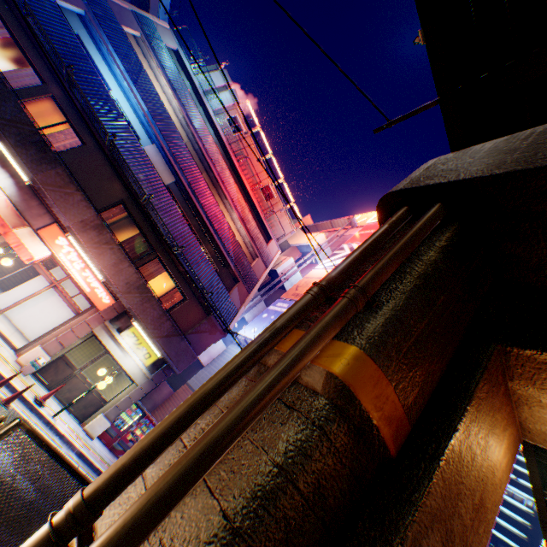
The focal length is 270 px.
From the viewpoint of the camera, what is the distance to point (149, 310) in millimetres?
12516

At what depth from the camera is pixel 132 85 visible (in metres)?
13.9

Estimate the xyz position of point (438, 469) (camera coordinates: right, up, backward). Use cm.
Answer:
(128, -151, -211)

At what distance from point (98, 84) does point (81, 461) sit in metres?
15.6

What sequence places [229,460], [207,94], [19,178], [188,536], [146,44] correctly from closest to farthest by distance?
[188,536]
[229,460]
[19,178]
[146,44]
[207,94]

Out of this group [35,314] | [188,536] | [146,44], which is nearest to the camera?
[188,536]

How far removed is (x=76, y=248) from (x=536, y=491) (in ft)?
58.7

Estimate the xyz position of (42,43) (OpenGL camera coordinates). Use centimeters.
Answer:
(-871, 868, -1030)

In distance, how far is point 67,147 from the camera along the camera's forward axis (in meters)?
12.1

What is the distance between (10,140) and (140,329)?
28.1 ft

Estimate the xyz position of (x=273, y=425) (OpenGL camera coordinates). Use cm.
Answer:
(0, -121, -219)

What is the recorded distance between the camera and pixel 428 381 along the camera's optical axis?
2.64 metres

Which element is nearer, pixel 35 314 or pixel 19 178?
pixel 19 178

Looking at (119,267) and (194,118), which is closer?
(119,267)

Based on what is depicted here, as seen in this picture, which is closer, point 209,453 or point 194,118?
point 209,453

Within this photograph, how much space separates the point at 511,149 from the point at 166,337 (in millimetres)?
13276

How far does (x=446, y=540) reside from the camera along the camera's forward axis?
7.20 feet

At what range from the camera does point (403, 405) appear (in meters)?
2.40

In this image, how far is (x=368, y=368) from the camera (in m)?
2.27

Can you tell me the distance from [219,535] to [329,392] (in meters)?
1.15

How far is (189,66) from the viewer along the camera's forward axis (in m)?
19.6

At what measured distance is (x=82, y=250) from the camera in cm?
1141

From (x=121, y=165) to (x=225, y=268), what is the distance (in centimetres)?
836
